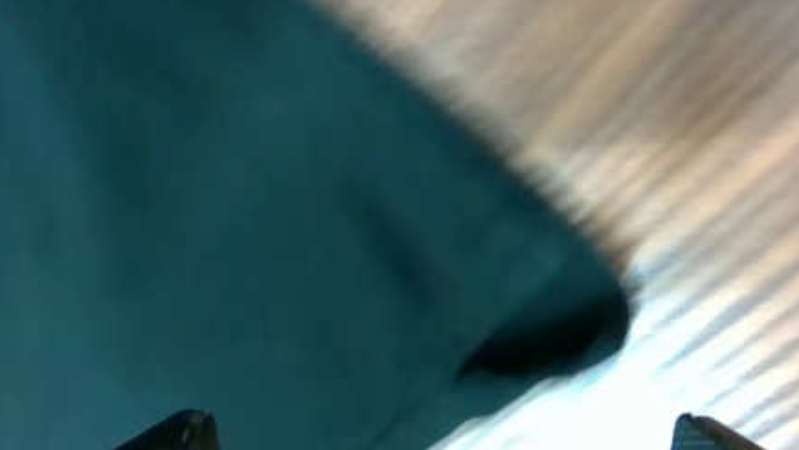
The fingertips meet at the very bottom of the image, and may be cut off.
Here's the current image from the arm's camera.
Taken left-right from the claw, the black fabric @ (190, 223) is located 7 cm left.
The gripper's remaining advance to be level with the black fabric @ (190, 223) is 7 cm.
